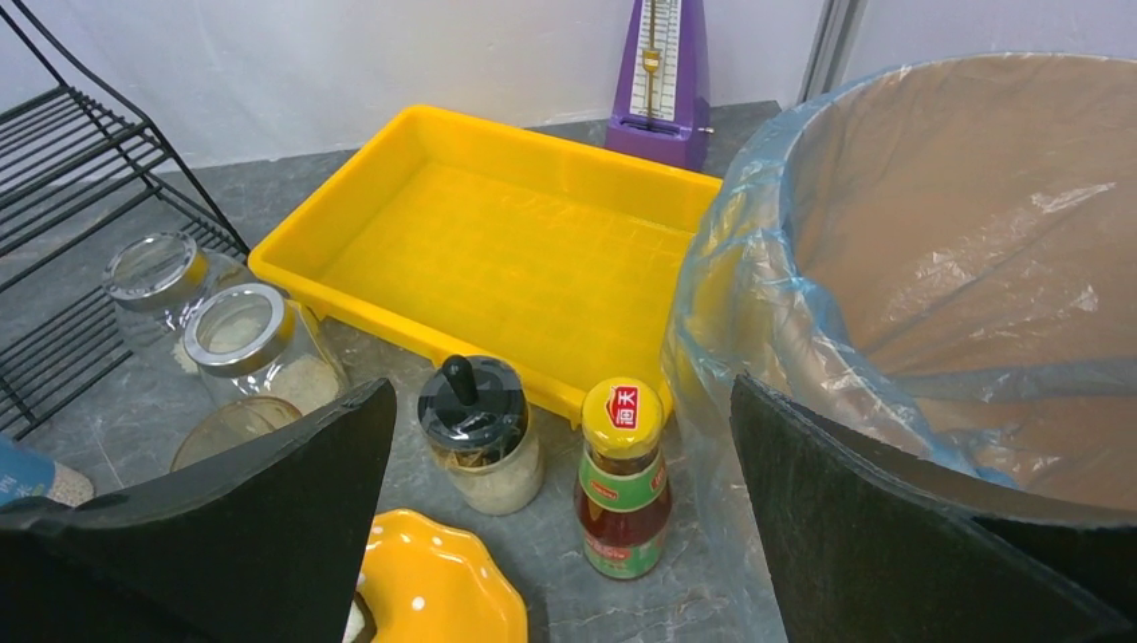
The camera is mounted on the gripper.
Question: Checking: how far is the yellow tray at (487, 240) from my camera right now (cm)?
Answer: Around 55.7 cm.

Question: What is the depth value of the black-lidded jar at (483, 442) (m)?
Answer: Roughly 0.317 m from the viewpoint.

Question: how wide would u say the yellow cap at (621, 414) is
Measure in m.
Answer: It's about 0.031 m across.

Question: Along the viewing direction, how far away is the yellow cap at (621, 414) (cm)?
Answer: 23.0 cm or so.

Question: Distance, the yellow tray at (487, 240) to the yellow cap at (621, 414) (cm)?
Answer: About 35.9 cm apart.

